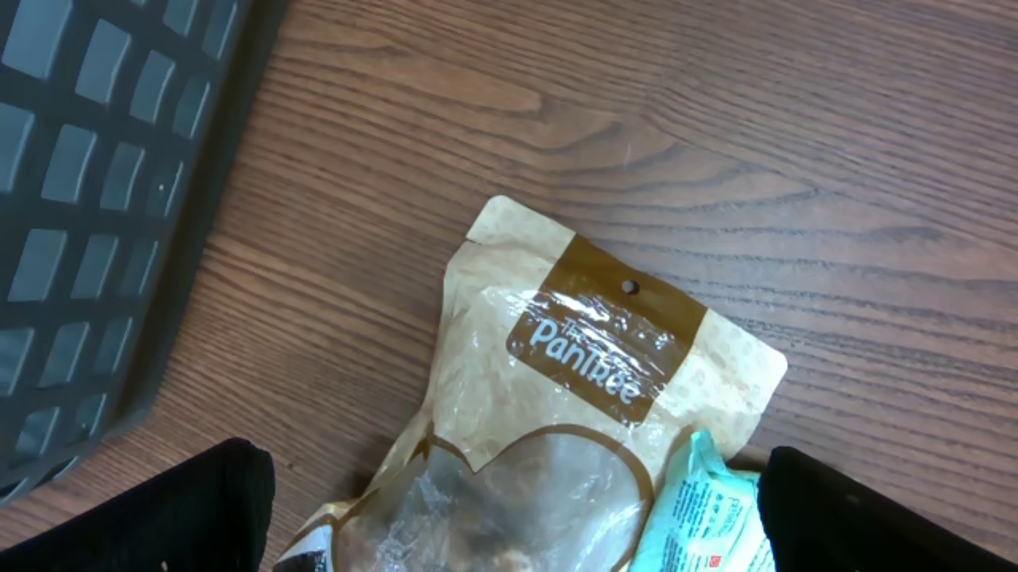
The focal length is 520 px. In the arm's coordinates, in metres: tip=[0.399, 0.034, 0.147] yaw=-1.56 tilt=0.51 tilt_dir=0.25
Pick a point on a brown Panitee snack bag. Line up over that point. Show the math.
Brown Panitee snack bag: pixel (592, 366)
Spot straight below the gripper: (547, 378)
Gap right in the picture ≈ 0.019 m
Gap up in the picture ≈ 0.005 m
Picture right, in the arm's axes = (cos(yaw), sin(yaw)) = (cos(-1.56), sin(-1.56)) = (0.011, -1.000)
Picture up, in the arm's axes = (-sin(yaw), cos(yaw)) = (1.000, 0.011)
Move = gap right * picture right + gap up * picture up = 0.019 * (0.011, -1.000) + 0.005 * (1.000, 0.011) = (0.005, -0.019) m
Target = tip + move = (0.399, 0.034) + (0.005, -0.019) = (0.404, 0.015) m
Distance to move = sqrt(0.005^2 + (-0.019)^2) = 0.01965 m
Already lined up (within 0.02 m)? 0.01965 < 0.02, so yes
